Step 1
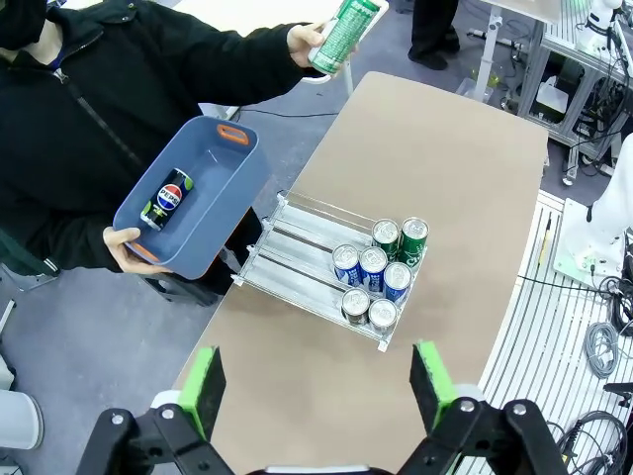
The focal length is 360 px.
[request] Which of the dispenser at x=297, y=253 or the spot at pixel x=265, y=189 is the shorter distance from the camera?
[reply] the dispenser at x=297, y=253
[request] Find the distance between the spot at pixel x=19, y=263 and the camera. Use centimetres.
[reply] 161.3 cm
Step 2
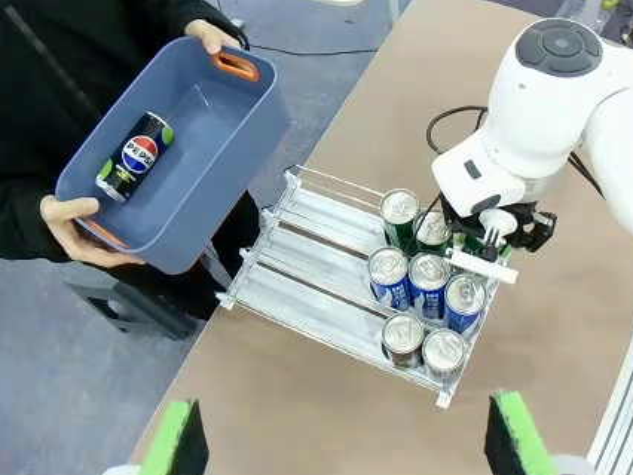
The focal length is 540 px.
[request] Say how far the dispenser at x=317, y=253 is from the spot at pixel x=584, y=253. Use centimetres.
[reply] 41.6 cm
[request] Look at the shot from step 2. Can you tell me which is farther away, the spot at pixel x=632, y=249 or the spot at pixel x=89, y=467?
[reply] the spot at pixel x=89, y=467
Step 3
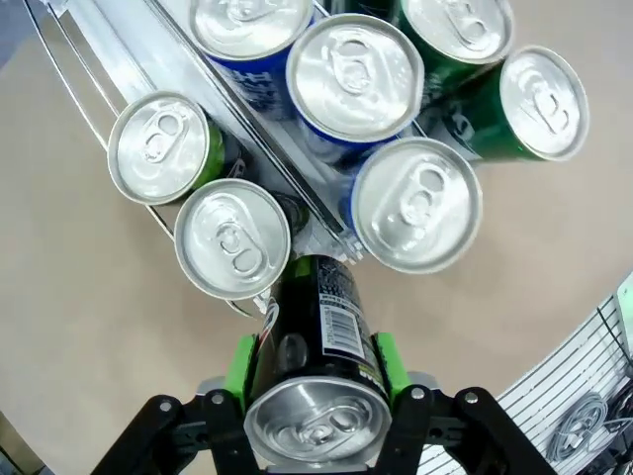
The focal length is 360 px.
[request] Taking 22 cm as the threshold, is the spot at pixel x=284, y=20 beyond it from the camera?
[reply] nope
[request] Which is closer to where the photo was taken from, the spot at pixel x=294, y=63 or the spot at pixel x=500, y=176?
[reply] the spot at pixel x=294, y=63
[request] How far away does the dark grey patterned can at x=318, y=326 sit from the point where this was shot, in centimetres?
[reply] 12.6 cm
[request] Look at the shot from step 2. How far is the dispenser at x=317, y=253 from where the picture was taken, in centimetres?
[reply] 83.1 cm
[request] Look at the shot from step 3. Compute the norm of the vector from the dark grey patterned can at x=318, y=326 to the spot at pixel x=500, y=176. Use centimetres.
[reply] 23.1 cm
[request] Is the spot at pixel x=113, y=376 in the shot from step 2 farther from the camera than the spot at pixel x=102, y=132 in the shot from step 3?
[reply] yep
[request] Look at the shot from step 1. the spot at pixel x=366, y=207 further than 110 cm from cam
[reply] nope
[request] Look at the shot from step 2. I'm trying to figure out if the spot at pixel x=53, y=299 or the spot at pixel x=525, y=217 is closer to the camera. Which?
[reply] the spot at pixel x=525, y=217
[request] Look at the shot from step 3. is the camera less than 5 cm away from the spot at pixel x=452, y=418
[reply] nope
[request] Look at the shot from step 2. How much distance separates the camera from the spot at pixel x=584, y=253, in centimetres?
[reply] 74.4 cm
